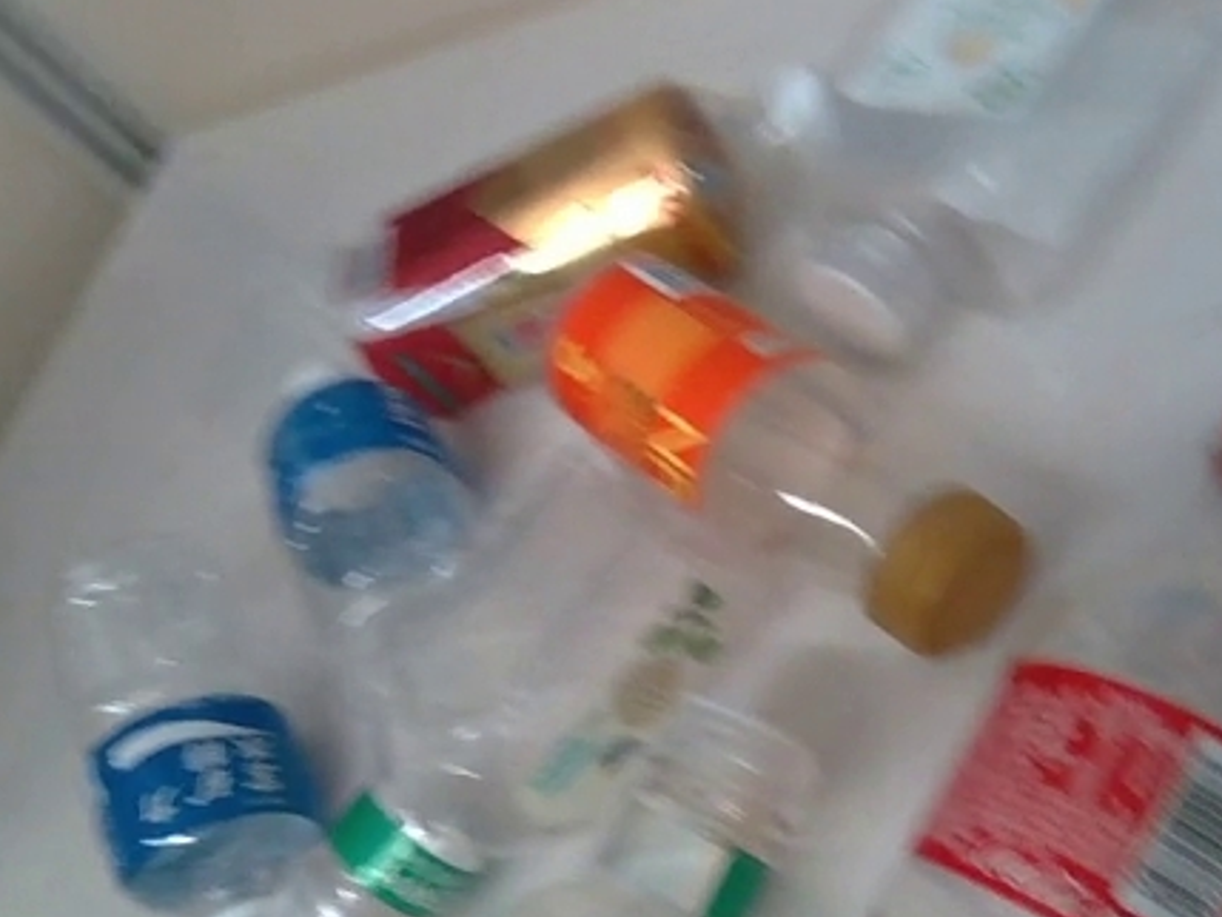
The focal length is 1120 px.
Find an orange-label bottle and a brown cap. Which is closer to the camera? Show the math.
Orange-label bottle: pixel (653, 354), depth ≈ 30.7 cm
Brown cap: pixel (952, 562), depth ≈ 25.5 cm
Comparison: 25.5 < 30.7
Closer to the camera: brown cap
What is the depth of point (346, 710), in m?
0.398
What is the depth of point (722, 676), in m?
0.317
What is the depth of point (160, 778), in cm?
34.0
